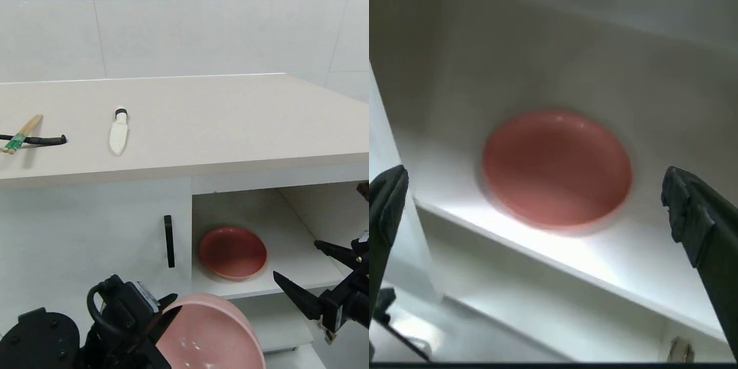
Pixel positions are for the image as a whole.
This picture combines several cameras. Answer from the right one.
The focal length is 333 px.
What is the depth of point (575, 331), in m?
0.53
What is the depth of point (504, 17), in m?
0.53
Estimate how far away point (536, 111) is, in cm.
40.2
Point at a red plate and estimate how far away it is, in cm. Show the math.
Location: (559, 167)
Edges: (481, 170), (631, 170)
Span in pixels = 631 - 481 = 150 px
Actual span: about 15.8 cm
Distance from the camera = focal length * actual span / span in pixels = 333 * 15.8 / 150 = 35.1 cm
